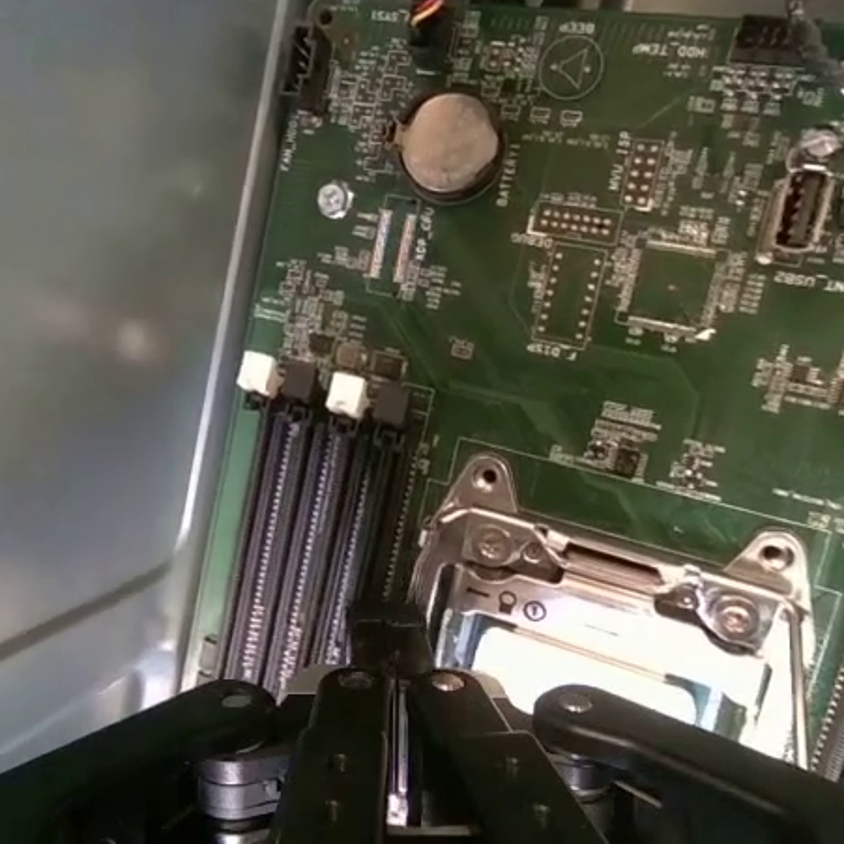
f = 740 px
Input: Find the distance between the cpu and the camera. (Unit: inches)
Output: 5.7
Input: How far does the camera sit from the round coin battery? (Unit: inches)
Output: 5.9
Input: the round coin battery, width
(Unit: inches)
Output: 0.8
